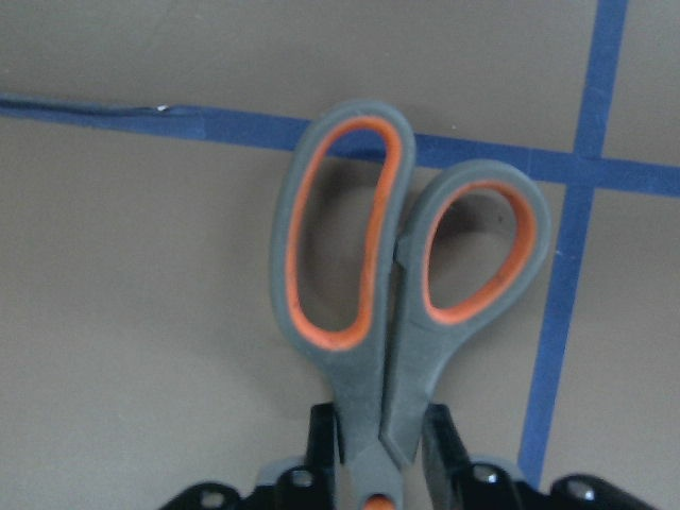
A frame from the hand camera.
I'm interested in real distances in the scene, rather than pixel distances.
how far away is point column 6, row 197 from point column 274, row 488 ~11.4 cm
Can you see whether point column 649, row 395 or point column 274, row 488 is farther from the camera? Point column 649, row 395 is deeper.
Point column 193, row 17 is how far from point column 580, row 327? Somewhere around 15.7 cm.
How far are point column 425, row 426 and point column 385, row 268 from each other? 4.9 cm or so.
What's the camera's distance to point column 385, row 268? 15.2 cm from the camera.
What's the depth of point column 580, row 327 in this frame? Around 16.7 cm.
